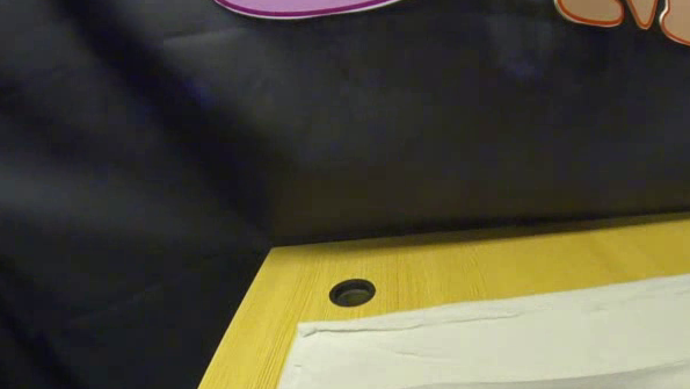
Give me the depth of the table at column 456, row 274.
Answer:
39.2 cm.
Nearer to camera: the spot at pixel column 254, row 108, or the trousers at column 572, row 350?
Answer:
The trousers at column 572, row 350.
am i right that the spot at pixel column 398, row 250 is further from camera than the spot at pixel column 271, row 368
Reply YES or NO.
Answer:
YES.
Distance of the spot at pixel column 289, row 225 from the lens?
Answer:
46.4 cm.
